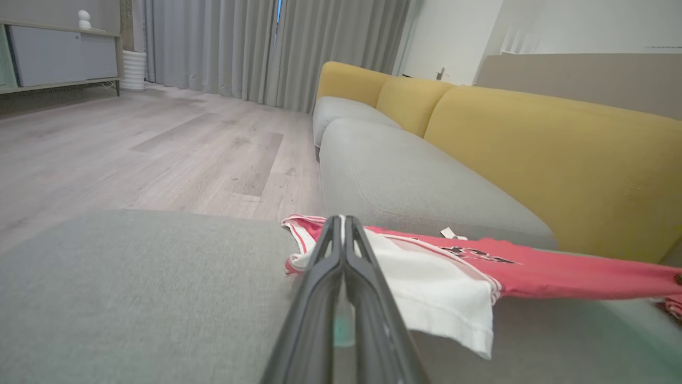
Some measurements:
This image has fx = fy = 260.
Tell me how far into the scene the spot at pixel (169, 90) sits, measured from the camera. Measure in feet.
9.3 ft
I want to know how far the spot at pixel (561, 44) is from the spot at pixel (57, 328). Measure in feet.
6.9 ft
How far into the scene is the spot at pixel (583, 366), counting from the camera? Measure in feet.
0.7 ft
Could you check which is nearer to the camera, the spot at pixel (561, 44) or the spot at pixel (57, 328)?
the spot at pixel (57, 328)
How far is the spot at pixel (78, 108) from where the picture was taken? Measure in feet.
5.5 ft
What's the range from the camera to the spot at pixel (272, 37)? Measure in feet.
10.0 ft
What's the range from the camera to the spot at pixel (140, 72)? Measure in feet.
8.0 ft
